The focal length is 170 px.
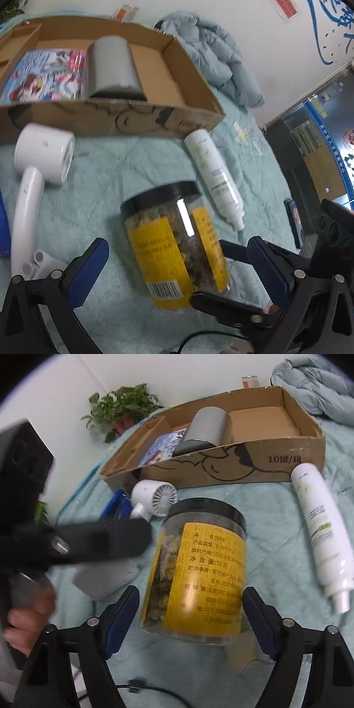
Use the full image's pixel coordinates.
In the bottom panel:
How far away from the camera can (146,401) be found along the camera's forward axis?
78.7 cm

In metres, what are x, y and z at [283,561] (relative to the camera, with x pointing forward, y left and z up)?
(0.142, -0.106, -0.029)

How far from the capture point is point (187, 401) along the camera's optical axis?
784mm

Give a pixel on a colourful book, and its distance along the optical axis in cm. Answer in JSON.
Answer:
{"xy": [161, 446], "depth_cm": 34.5}

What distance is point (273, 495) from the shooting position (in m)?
0.182

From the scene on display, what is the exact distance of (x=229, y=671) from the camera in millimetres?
105

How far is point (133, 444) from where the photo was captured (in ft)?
1.480

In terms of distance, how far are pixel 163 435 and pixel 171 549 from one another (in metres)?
0.381

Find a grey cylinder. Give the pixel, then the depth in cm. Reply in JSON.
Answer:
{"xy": [205, 427], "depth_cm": 21.9}

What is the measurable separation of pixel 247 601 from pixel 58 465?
105.0 cm

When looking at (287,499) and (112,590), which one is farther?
(112,590)

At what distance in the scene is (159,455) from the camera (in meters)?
0.317

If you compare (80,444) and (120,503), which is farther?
(80,444)

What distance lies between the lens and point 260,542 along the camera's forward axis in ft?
0.543

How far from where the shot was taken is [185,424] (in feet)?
1.587

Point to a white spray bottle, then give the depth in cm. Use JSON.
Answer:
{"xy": [322, 531], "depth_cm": 10.7}

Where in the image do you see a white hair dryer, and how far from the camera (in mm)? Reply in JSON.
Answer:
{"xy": [156, 497], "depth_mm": 227}

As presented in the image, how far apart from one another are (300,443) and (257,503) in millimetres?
95

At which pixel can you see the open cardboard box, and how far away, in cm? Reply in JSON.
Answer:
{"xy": [243, 462], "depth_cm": 18.2}

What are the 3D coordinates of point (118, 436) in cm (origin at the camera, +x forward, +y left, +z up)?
(101.8, 42.7, 68.0)

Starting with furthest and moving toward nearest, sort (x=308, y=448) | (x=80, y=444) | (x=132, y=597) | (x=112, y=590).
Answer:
(x=80, y=444) → (x=112, y=590) → (x=308, y=448) → (x=132, y=597)

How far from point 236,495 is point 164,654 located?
0.693 ft

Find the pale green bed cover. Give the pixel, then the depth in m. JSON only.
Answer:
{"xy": [294, 572], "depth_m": 0.130}
